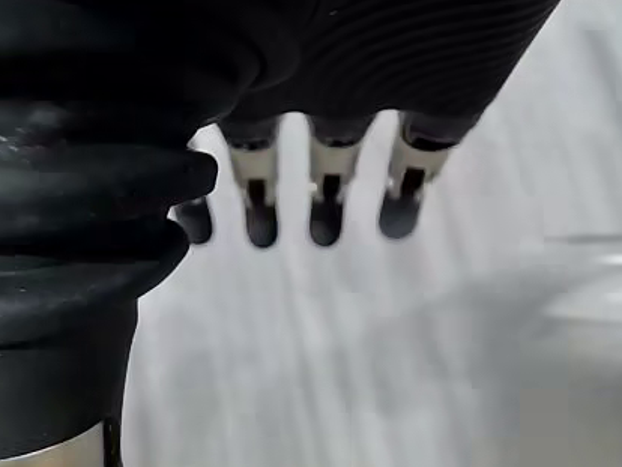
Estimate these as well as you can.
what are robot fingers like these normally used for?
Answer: they're normally used for gripping and holding things.
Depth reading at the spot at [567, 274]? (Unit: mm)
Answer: 517 mm.
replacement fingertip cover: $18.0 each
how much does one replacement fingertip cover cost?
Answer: one replacement fingertip cover costs $18.0.
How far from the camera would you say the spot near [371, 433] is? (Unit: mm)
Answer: 536 mm.
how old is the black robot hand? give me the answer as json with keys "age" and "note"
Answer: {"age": null, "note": "can't tell the age from the photo"}
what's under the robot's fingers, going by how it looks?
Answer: a pale grey streaky surface
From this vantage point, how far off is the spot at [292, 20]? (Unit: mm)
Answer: 68 mm.
